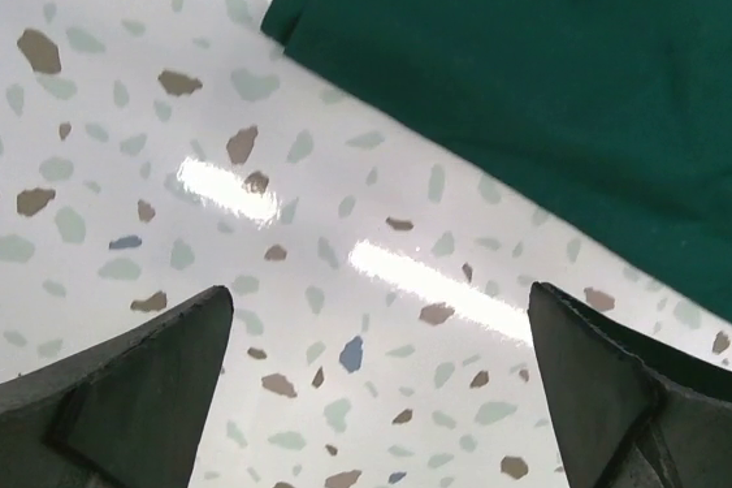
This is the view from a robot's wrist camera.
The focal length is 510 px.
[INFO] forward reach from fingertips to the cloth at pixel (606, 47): 13.8 cm
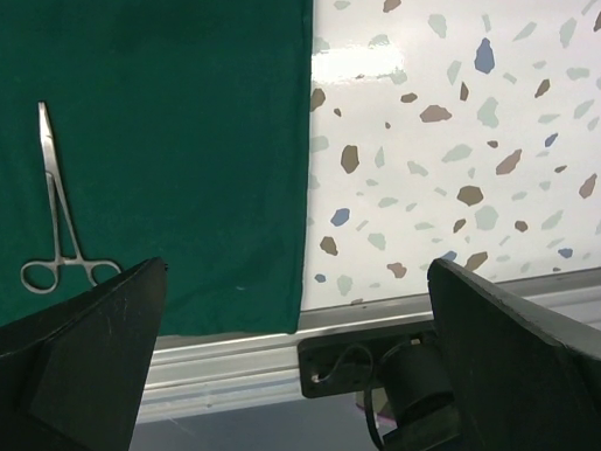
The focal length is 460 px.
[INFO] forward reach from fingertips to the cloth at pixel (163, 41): 14.9 cm
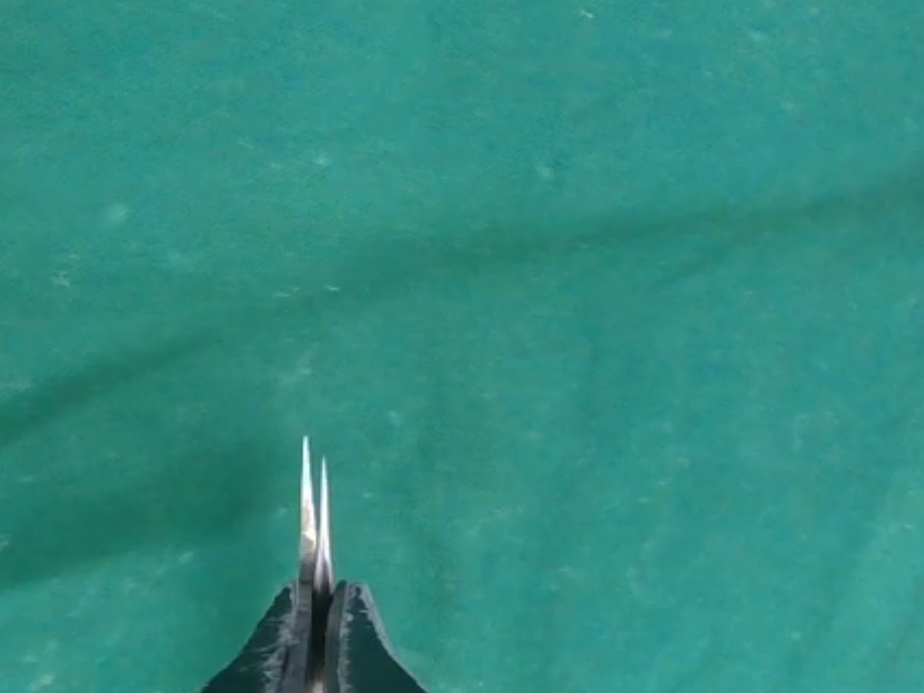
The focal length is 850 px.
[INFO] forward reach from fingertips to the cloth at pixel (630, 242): 6.1 cm
